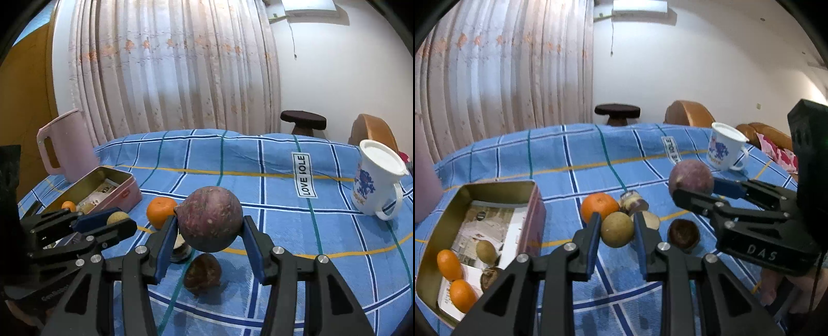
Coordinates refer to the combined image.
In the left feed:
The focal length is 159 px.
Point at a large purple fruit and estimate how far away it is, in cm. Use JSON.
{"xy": [210, 218], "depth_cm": 9.6}
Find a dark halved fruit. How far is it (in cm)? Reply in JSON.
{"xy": [202, 274], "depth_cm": 12.2}
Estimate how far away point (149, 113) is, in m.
1.056
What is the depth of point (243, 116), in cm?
170.8
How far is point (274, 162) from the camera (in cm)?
27.0
